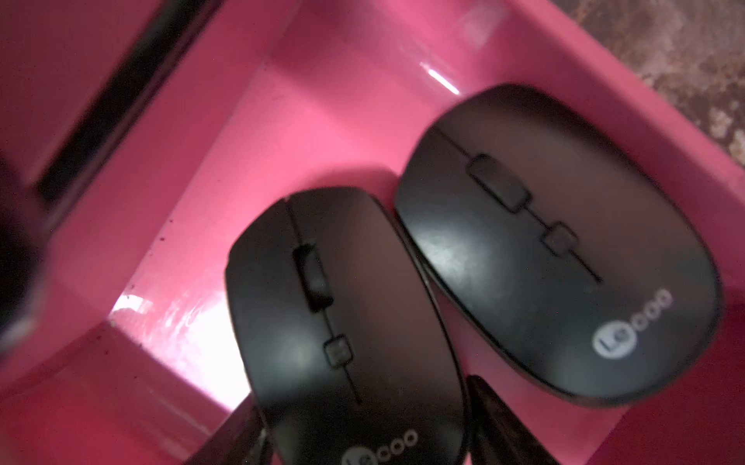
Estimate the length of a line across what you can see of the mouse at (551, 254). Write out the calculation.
Physical size ~ 5.6 cm
Edges: (475, 326), (641, 171)
Size in the image = sqrt((641 - 475)**2 + (326 - 171)**2) = 227 px
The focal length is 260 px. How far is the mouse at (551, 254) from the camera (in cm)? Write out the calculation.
Distance = focal length * physical size / size in the image = 260 * 5.6 / 227 = 6.4 cm
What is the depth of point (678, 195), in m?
0.07
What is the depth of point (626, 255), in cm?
6.3
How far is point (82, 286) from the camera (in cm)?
7.5
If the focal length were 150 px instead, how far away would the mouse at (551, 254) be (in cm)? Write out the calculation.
Distance = focal length * physical size / size in the image = 150 * 5.6 / 227 = 3.7 cm
